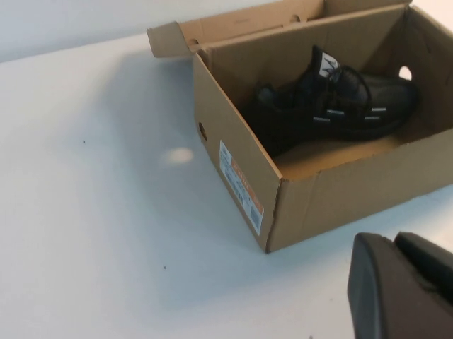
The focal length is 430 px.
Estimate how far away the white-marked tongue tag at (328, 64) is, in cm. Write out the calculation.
Actual size ≈ 2.2 cm
Endpoints: (327, 76), (330, 56)
Size in pixels = √((330 - 327)² + (76 - 56)²) = 20 px
Depth = focal length · actual size / size in pixels = 430 · 2.2 / 20 = 47.3 cm
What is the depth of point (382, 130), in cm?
56.5
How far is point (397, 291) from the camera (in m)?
0.080
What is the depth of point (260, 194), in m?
0.411
